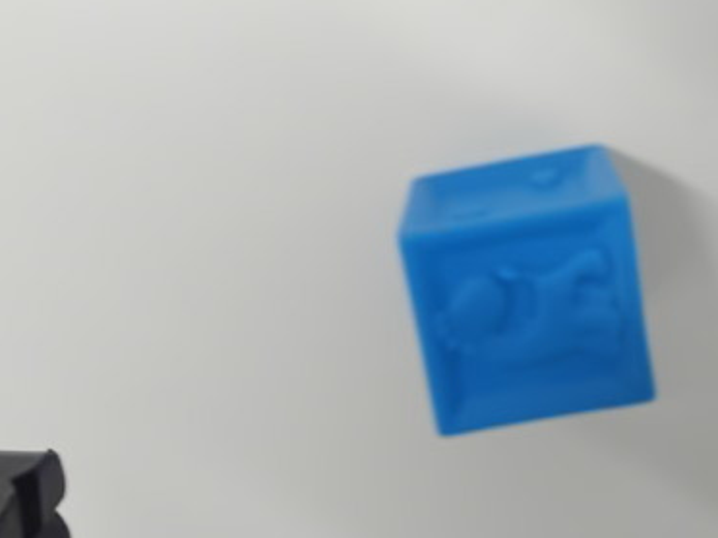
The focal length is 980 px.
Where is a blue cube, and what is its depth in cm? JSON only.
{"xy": [519, 250], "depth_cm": 22.6}
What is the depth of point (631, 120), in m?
0.26
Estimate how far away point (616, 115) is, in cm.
26.4
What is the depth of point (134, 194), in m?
0.27
